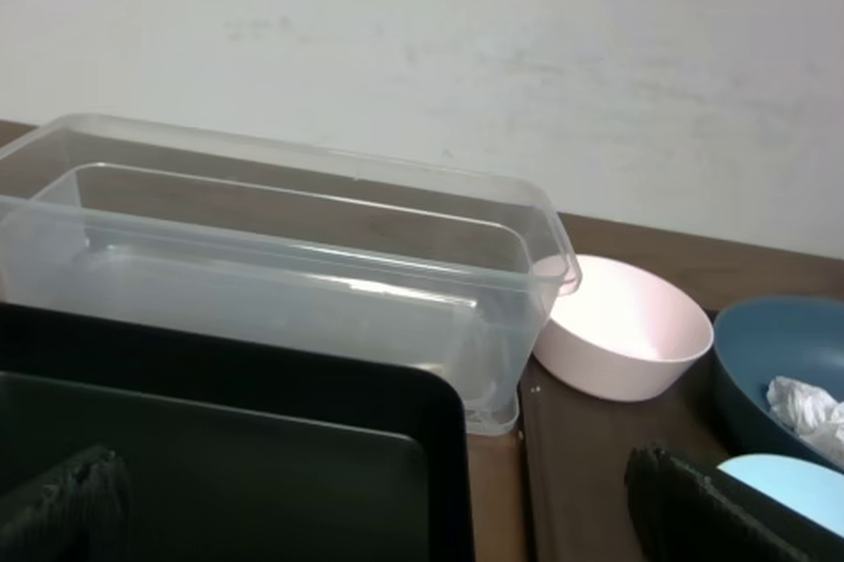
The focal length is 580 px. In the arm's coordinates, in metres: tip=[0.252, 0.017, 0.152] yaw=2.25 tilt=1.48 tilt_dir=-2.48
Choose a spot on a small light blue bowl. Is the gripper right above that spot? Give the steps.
Small light blue bowl: at (828, 498)
Spot straight below the gripper: below the image
Error right in the image ~ 0.239 m
Error up in the image ~ 0.114 m
Image right, in the arm's axes = (cos(yaw), sin(yaw)) = (cos(2.25), sin(2.25)) = (-0.628, 0.778)
Image up, in the arm's axes = (-sin(yaw), cos(yaw)) = (-0.778, -0.628)
Move = error right * image right + error up * image up = 0.239 * (-0.628, 0.778) + 0.114 * (-0.778, -0.628) = (-0.239, 0.114) m
New position = tip + move = (0.252, 0.017) + (-0.239, 0.114) = (0.013, 0.131) m
Length of the move = sqrt((-0.239)**2 + 0.114**2) = 0.265 m
Lined up (within 0.02 m)? 0.265 >= 0.02, so no
